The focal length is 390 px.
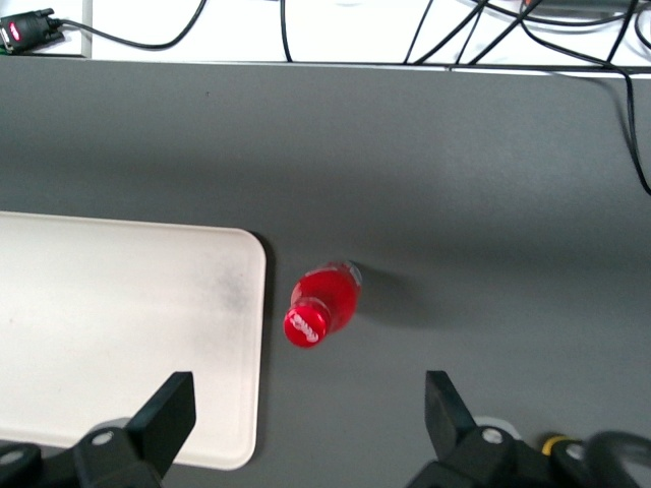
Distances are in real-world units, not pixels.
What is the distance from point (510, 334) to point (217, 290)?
31.6 centimetres

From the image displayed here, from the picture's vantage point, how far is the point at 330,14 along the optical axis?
41.1cm

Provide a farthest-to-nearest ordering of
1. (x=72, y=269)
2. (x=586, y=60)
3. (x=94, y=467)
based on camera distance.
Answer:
(x=72, y=269)
(x=586, y=60)
(x=94, y=467)

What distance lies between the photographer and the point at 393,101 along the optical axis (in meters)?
0.407

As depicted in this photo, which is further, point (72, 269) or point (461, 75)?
point (72, 269)

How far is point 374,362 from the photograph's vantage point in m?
0.421

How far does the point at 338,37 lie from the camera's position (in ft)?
1.350

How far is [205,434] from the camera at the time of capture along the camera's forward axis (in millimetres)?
441

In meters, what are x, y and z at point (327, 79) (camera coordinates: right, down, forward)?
(-0.003, -0.174, 0.413)

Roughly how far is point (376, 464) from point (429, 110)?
1.257 ft

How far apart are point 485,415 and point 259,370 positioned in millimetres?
247

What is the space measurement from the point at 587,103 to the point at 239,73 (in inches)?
14.16

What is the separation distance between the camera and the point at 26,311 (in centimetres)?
45.8

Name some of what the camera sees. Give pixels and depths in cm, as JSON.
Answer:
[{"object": "tray", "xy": [122, 336], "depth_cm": 44.7}]

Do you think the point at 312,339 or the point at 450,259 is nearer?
the point at 312,339

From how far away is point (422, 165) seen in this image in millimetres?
407

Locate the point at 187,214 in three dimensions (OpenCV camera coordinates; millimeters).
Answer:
(-158, -34, 434)

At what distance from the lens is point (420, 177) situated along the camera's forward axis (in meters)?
0.408
